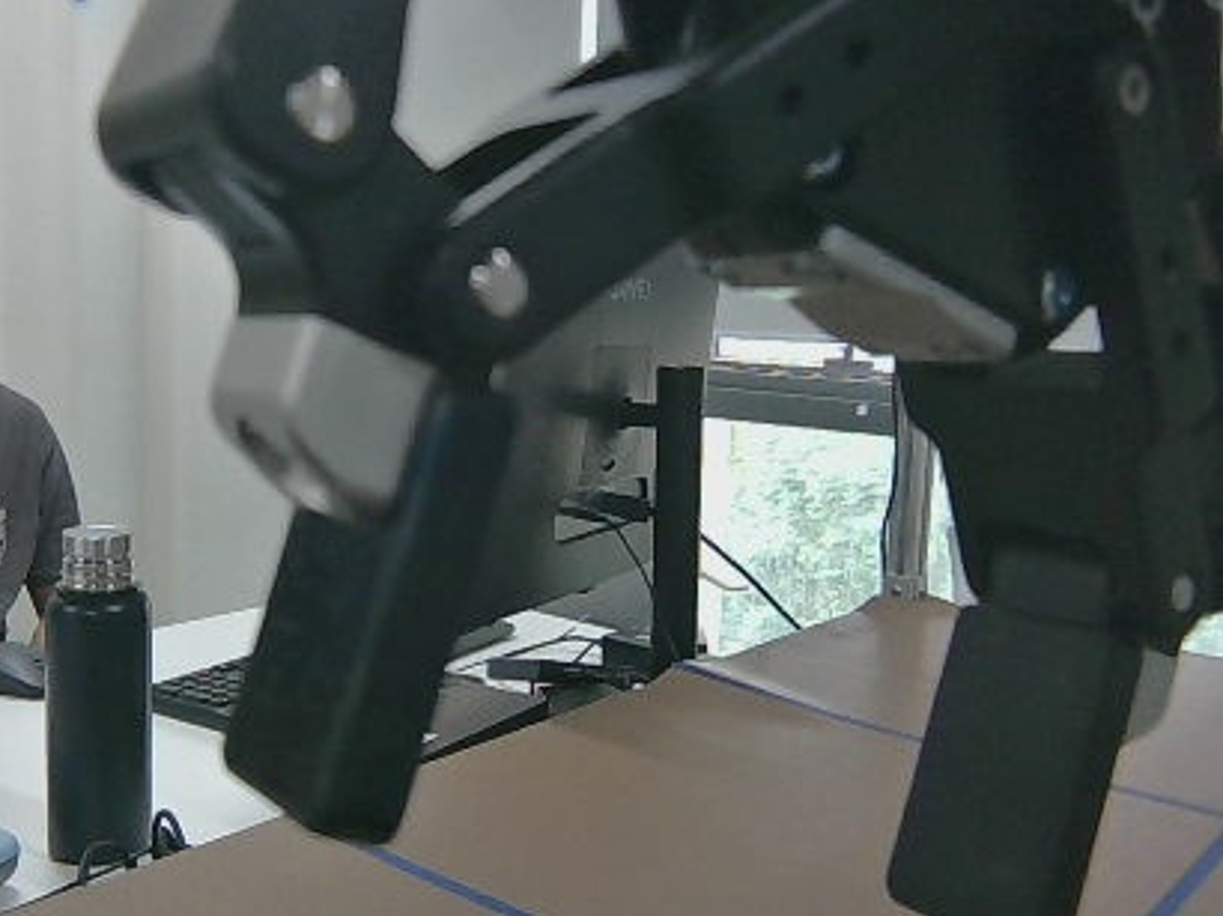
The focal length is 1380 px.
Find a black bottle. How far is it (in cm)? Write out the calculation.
Position in the image: (99, 616)
Opposite edges: (48, 695), (144, 694)
Apparent size = √((144 − 48)² + (695 − 694)²) = 96 px
Actual size ≈ 6.3 cm
Depth = focal length × actual size / apparent size = 1380 × 6.3 / 96 = 90.6 cm
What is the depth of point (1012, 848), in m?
0.161
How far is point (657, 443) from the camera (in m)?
1.202
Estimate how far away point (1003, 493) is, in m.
0.163
